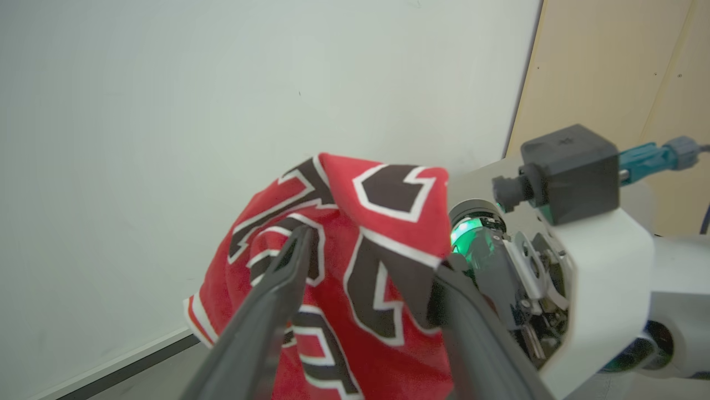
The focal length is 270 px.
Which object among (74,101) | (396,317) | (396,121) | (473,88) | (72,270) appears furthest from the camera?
(473,88)

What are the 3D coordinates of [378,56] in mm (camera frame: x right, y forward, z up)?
(62, 751, 442)

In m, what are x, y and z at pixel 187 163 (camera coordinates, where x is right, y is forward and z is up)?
(-0.345, 0.543, 0.103)

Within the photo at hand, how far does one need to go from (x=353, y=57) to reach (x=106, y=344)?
0.89m

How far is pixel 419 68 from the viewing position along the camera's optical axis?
0.87 metres

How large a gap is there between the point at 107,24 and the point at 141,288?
49.5 cm

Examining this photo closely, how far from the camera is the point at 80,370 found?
1.737 feet

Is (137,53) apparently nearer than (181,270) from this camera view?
Yes

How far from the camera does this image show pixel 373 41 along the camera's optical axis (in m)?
0.72

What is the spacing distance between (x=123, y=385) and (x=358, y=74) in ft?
3.16

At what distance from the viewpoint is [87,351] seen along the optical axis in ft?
1.73

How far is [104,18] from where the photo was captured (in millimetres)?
394

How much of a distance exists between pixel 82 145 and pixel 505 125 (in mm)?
1505

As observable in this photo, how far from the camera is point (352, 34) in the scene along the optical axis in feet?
2.22

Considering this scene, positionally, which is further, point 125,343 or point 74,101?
point 125,343

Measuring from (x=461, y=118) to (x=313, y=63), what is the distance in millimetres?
718

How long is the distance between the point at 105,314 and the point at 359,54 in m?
0.84

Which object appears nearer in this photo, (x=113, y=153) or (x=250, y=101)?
(x=113, y=153)

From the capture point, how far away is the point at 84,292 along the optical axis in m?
0.50

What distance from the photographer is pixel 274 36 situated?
566 mm

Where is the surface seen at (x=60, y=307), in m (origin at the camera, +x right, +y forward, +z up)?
(-0.562, 0.476, -0.178)

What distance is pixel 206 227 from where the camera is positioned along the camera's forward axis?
611mm

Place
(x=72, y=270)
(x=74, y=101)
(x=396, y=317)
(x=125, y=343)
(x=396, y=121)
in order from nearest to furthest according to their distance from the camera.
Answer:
1. (x=396, y=317)
2. (x=74, y=101)
3. (x=72, y=270)
4. (x=125, y=343)
5. (x=396, y=121)
